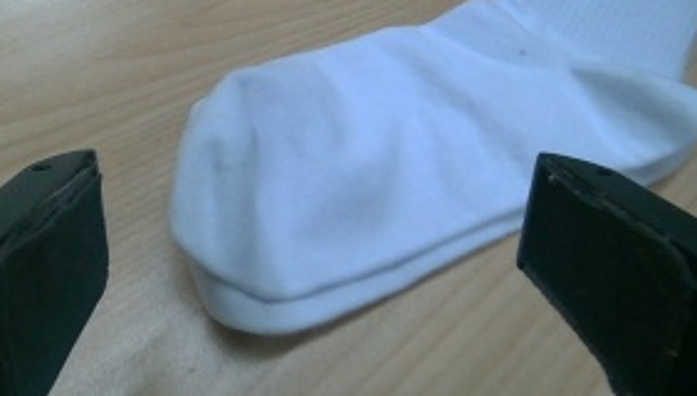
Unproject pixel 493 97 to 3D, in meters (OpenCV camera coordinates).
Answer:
(0.049, -0.035, 0.192)

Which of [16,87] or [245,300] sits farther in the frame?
[16,87]

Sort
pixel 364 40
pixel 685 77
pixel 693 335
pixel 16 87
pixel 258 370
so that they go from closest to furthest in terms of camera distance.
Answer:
pixel 693 335 → pixel 258 370 → pixel 16 87 → pixel 364 40 → pixel 685 77

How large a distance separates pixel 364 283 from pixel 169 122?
0.08 m

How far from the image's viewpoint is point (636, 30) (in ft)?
0.76

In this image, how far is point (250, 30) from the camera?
0.655 ft

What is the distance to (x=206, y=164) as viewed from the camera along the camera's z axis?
154 mm

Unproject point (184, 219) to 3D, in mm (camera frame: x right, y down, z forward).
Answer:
(-46, 6, 147)

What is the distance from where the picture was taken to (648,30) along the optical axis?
0.23 m

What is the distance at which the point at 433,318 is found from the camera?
0.16 metres

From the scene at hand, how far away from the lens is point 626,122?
200 millimetres

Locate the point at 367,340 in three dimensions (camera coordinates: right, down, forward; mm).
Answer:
(5, 40, 153)

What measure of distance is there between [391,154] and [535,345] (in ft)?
0.23

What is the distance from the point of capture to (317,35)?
0.676 feet

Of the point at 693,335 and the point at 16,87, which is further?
the point at 16,87

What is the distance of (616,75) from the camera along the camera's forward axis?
7.98 inches

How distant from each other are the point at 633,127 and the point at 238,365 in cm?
15.7

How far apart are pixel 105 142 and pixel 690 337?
155mm

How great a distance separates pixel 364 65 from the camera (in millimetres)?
189

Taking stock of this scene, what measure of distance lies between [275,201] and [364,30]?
3.61 inches

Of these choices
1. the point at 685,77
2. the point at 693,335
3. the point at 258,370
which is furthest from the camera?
the point at 685,77

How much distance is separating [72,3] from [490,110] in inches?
6.14
